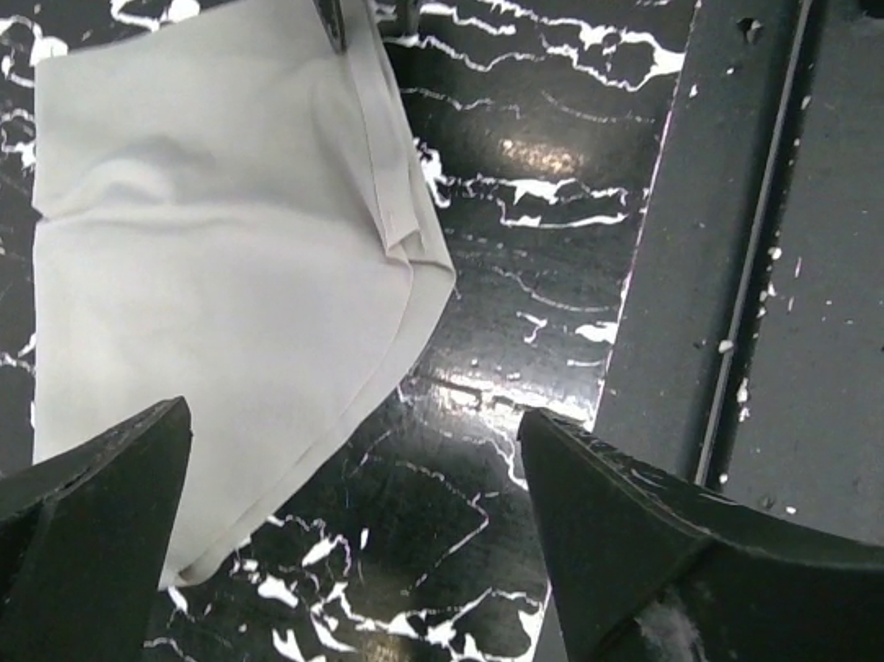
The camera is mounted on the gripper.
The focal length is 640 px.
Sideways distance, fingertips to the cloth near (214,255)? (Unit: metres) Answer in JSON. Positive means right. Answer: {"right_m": -0.056}
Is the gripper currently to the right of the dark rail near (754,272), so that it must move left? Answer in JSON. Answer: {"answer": false}
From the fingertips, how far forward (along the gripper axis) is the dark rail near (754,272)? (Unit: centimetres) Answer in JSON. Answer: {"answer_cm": 8.3}
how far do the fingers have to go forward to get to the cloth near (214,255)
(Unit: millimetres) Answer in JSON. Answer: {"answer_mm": 102}
